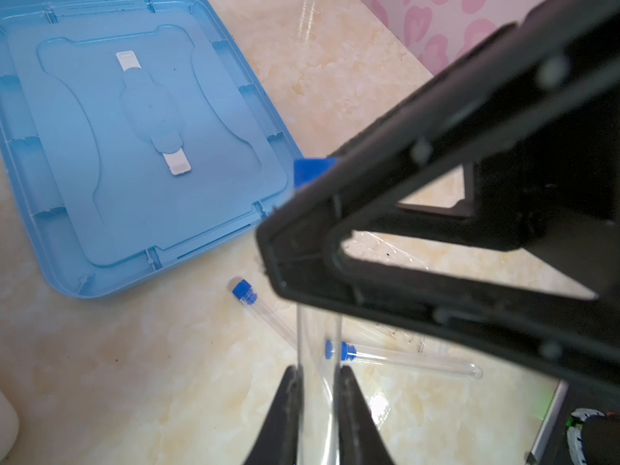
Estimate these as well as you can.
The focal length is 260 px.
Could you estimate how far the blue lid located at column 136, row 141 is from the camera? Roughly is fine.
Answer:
Somewhere near 27 cm.
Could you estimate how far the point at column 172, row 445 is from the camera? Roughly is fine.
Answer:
Somewhere near 20 cm.
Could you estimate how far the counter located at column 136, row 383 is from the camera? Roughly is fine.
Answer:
Somewhere near 21 cm.
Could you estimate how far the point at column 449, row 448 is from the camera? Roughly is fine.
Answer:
Somewhere near 24 cm.
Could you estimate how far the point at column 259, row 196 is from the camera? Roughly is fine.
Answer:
Somewhere near 28 cm.
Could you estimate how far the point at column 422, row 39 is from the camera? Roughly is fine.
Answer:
Somewhere near 48 cm.
